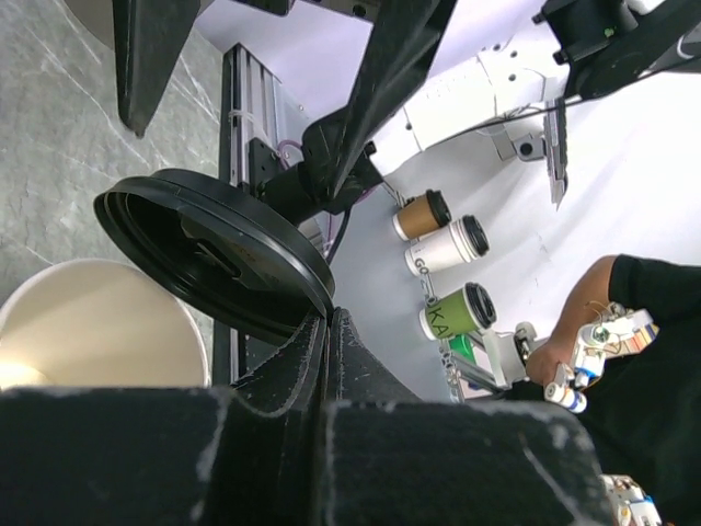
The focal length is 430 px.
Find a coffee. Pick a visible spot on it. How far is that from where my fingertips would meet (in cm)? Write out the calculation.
Where the fingertips would meet: at (331, 316), depth ≈ 14.9 cm
Coffee: at (427, 214), depth ≈ 86.8 cm
Forward = object depth - fingertip depth = 86.8 - 14.9 = 71.9 cm
Right of the fingertips ≈ 16.5 cm
Down from the fingertips ≈ -12.2 cm
Distance = √(forward² + right² + down²) = √(71.9² + 16.5² + (-12.2)²) = 74.8 cm
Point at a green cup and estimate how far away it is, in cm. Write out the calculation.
Pixel: (466, 311)
Edge pixels: (426, 334), (489, 299)
Apparent size = √((489 - 426)² + (334 - 299)²) = 72 px
True size ≈ 13.1 cm
Depth = focal length × true size / apparent size = 430 × 13.1 / 72 = 78.2 cm
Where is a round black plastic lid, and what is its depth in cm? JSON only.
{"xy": [205, 240], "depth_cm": 16.5}
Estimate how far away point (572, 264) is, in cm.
155.8
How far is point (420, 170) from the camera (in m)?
1.044
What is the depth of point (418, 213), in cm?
87.9
